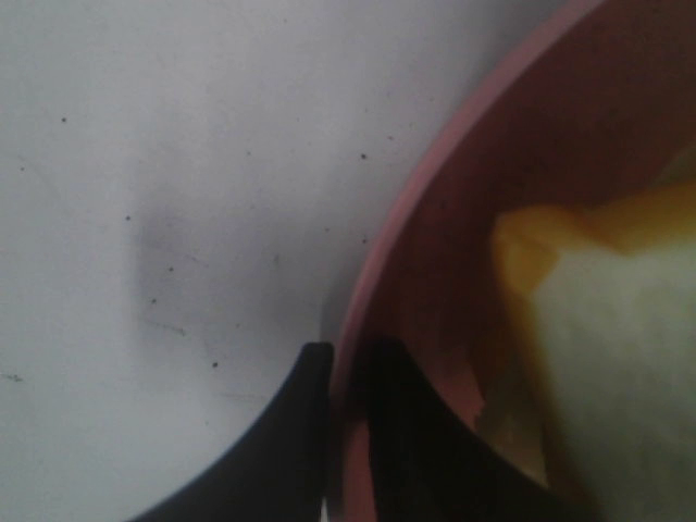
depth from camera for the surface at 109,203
About 11.7 centimetres
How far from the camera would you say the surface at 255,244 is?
About 12.0 centimetres
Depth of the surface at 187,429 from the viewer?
About 13.6 centimetres
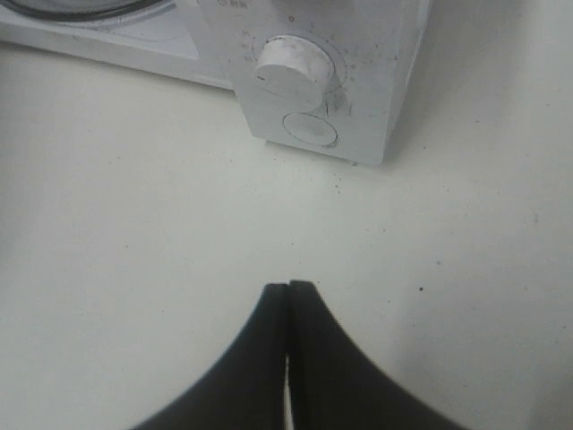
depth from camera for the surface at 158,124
About 35.3 centimetres
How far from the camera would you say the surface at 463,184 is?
About 30.3 centimetres
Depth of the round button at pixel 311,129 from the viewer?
About 27.9 centimetres
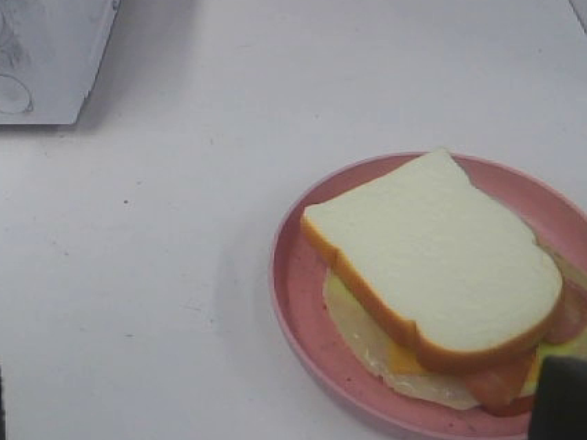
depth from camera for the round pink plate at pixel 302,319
About 41.5 centimetres
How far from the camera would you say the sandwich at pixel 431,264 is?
About 38.1 centimetres
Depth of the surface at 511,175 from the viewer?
About 48.0 centimetres
